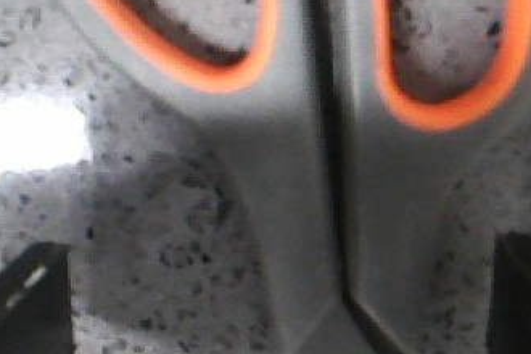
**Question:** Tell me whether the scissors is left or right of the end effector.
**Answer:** right

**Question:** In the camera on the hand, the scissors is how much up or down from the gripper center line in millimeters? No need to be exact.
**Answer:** up by 1 millimeter

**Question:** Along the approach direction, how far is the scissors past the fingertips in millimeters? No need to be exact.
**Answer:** 8 millimeters

